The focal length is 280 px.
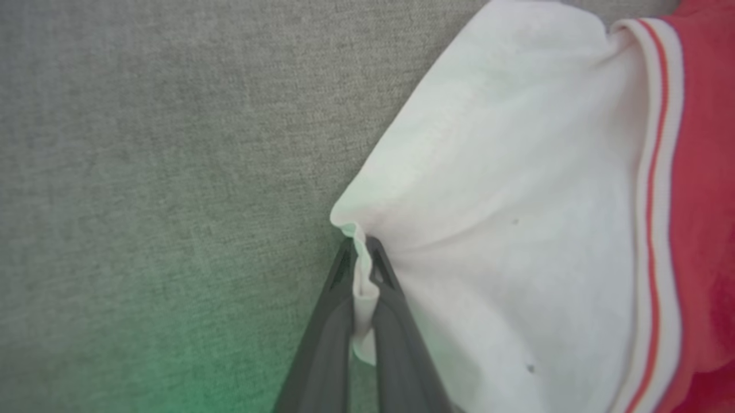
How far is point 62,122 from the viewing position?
3.08 inches

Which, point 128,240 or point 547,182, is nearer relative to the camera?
point 128,240

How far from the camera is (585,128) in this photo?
99 millimetres

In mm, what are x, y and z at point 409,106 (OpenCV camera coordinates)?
(14, -30, 91)

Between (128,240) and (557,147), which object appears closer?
(128,240)

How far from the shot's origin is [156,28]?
0.279ft

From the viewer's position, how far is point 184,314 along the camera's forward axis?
77mm

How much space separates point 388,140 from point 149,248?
0.249ft

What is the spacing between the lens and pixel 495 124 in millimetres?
97

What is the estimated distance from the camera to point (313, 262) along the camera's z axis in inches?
3.24

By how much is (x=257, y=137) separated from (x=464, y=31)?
0.248 ft

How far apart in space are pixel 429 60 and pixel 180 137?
8.1 centimetres

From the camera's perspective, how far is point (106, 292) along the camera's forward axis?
2.95 inches

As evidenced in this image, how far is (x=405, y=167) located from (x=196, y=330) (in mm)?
77

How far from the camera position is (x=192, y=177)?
0.08 meters

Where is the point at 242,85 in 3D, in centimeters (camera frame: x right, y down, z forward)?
(-3.8, -3.5, 8.5)

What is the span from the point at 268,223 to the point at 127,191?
0.04 metres

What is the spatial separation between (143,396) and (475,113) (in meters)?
0.13

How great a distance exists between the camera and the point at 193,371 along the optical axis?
0.08m

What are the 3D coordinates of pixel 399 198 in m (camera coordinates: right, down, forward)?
(0.011, 0.000, 0.090)
